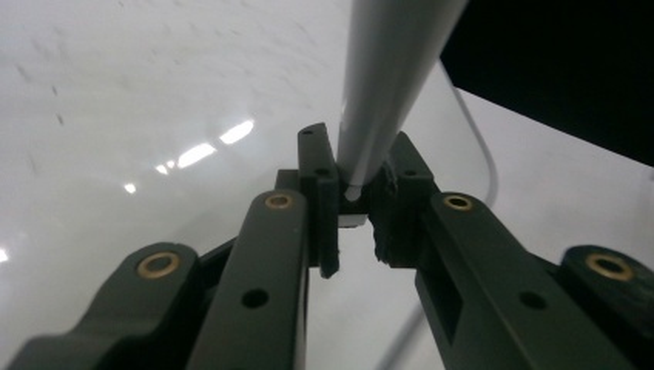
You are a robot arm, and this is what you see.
1. Give the 3D distance separating the slim grey-white marker pen at 391,76 and the spot at 548,117. Roughly is fine.
46 centimeters.
2. depth from camera for the slim grey-white marker pen at 391,76
Roughly is fine.
5 centimeters.
3. quick check: the spot at 525,350 or the spot at 255,208 closer to cam?
The spot at 525,350.
